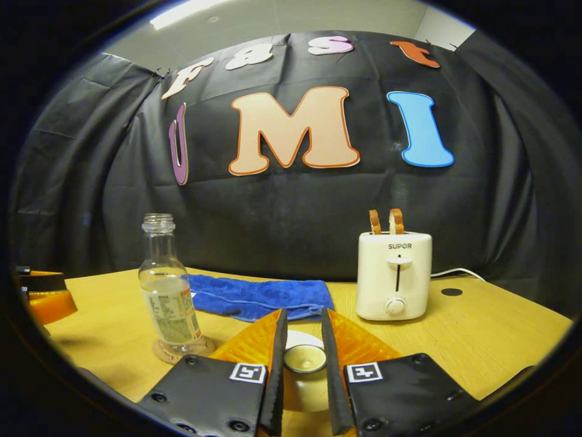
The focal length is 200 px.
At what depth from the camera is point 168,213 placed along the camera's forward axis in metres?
0.677

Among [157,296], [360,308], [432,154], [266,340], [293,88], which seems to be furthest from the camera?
[293,88]

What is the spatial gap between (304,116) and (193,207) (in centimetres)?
50.1

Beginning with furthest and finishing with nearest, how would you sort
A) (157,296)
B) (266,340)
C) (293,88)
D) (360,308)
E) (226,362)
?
1. (293,88)
2. (360,308)
3. (157,296)
4. (266,340)
5. (226,362)

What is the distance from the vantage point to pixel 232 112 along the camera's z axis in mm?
584

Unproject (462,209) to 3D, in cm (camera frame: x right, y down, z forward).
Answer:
(48.5, -3.4, 41.4)

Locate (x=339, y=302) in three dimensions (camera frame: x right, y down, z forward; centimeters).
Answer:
(10.8, 21.7, 40.6)

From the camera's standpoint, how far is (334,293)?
46.3cm

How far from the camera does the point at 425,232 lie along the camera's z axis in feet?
1.502

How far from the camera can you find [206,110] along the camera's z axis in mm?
620

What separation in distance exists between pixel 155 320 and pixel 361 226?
51.5 cm

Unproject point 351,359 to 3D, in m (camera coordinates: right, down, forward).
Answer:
(0.027, 0.075, 0.069)

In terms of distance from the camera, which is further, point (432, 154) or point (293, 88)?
point (293, 88)

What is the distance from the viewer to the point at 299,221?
561 mm

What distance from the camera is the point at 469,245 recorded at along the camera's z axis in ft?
1.344

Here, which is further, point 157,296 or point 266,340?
point 157,296

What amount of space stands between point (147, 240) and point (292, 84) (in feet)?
2.234

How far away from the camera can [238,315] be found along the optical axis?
32.6 cm

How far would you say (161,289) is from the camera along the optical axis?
173mm

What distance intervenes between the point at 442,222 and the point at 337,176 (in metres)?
0.340

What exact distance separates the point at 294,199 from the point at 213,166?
1.014 ft

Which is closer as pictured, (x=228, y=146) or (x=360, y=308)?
(x=360, y=308)

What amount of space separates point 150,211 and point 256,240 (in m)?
0.525
